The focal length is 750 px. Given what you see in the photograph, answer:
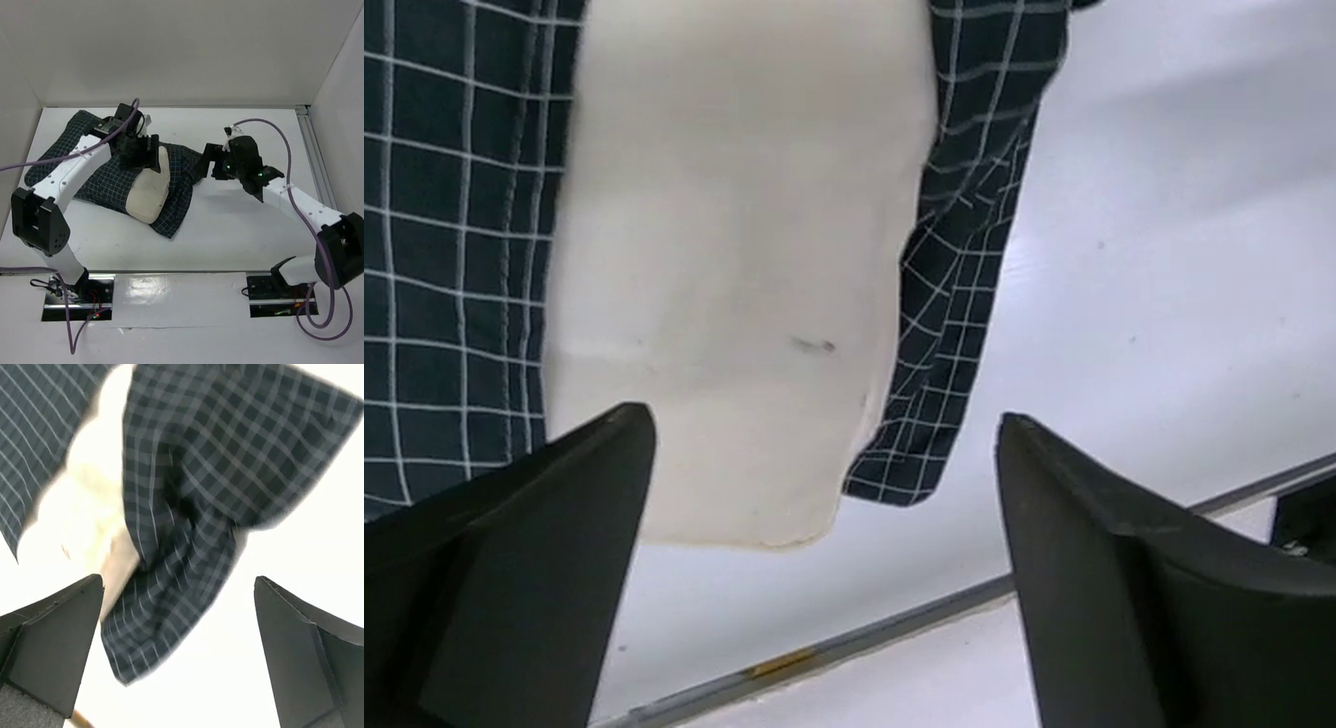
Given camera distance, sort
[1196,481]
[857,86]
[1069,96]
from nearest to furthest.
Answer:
[857,86], [1069,96], [1196,481]

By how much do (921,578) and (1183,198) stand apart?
24.4 cm

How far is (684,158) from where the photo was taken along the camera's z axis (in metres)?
0.190

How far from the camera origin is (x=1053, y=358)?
1.240ft

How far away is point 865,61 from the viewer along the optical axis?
19.1cm

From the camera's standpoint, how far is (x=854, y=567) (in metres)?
0.403

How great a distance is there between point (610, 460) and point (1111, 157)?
0.925ft

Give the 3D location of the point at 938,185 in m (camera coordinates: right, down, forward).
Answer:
(0.027, -0.056, 0.233)

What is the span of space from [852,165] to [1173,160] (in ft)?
0.686

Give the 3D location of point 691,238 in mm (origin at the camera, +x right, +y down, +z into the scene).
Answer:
(-43, -34, 200)

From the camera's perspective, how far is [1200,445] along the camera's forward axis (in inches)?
17.55

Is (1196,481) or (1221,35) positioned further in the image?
(1196,481)

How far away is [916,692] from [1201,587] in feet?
1.442

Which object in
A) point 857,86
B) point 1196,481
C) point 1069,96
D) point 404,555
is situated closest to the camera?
point 404,555

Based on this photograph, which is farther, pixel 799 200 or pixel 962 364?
pixel 962 364

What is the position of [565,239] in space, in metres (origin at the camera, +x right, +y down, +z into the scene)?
(-0.074, -0.032, 0.194)

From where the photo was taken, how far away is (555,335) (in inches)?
8.15

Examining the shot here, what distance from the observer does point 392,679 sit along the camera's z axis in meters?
0.068

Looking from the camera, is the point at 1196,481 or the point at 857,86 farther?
the point at 1196,481

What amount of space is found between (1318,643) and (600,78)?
180 millimetres

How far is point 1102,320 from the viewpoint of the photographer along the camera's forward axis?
0.376 meters

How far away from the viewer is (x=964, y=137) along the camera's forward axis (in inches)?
8.59
